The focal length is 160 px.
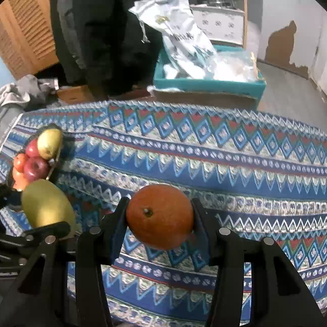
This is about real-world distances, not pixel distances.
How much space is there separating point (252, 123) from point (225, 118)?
0.188ft

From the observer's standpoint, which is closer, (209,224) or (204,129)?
(209,224)

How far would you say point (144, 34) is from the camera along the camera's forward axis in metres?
0.361

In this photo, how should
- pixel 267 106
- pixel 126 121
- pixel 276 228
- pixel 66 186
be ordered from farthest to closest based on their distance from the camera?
pixel 267 106
pixel 126 121
pixel 66 186
pixel 276 228

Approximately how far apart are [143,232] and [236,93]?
0.461 meters

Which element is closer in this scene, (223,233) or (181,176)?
(223,233)

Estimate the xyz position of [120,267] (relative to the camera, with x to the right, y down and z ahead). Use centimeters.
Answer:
(-6.4, 15.5, 18.6)

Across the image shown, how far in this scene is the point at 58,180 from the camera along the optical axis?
274mm

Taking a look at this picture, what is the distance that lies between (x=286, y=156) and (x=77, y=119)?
19.29 inches

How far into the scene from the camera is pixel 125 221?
9.8cm

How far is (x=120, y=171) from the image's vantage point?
0.263 meters

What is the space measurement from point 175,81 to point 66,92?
0.800 meters

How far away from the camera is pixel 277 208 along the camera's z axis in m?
0.201

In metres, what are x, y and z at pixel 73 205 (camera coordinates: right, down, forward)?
(-0.152, 0.072, 0.225)

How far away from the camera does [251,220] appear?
0.666 feet

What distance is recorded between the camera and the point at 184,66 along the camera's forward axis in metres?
0.428

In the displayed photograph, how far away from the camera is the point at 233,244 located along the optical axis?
64mm
